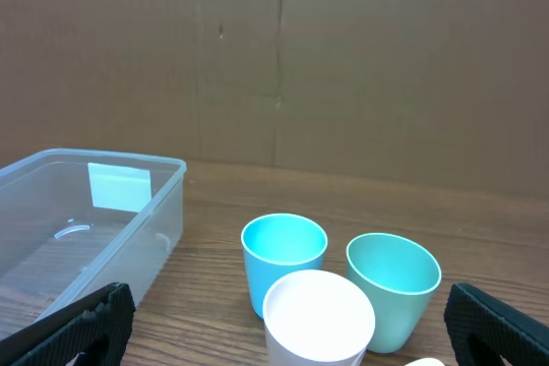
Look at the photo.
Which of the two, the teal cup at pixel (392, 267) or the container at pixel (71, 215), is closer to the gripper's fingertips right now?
teal cup
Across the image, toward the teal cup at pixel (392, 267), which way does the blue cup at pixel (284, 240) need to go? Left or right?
right
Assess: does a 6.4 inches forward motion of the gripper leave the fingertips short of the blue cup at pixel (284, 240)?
Yes
